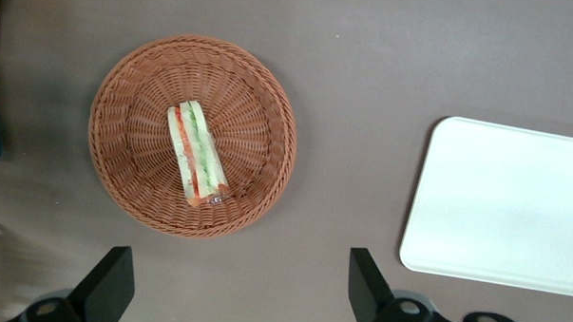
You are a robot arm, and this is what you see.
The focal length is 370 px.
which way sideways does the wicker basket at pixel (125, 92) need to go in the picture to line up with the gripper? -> Right
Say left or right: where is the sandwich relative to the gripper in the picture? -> Left
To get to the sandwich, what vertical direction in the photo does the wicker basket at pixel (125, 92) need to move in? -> Down
